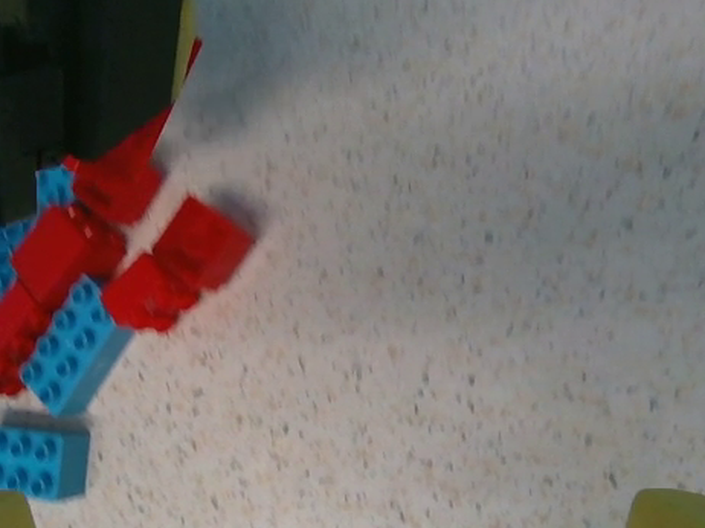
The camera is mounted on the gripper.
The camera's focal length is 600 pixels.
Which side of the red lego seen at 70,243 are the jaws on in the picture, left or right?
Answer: right
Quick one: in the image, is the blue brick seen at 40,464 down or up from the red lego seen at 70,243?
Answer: down
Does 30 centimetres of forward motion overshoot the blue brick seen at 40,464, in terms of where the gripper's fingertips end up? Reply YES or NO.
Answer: YES
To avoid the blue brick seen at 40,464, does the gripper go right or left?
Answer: right
